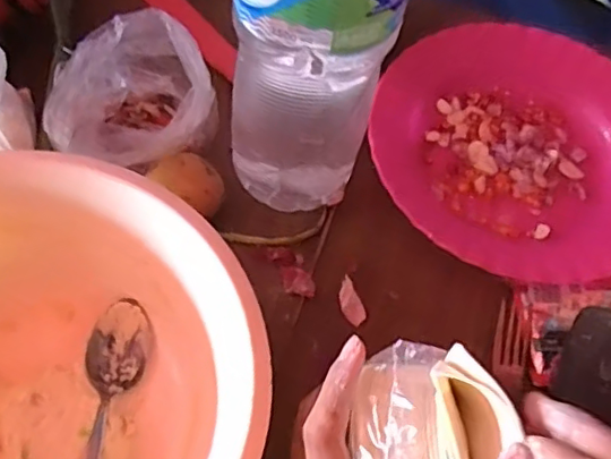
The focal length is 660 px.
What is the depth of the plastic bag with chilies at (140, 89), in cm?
42.9
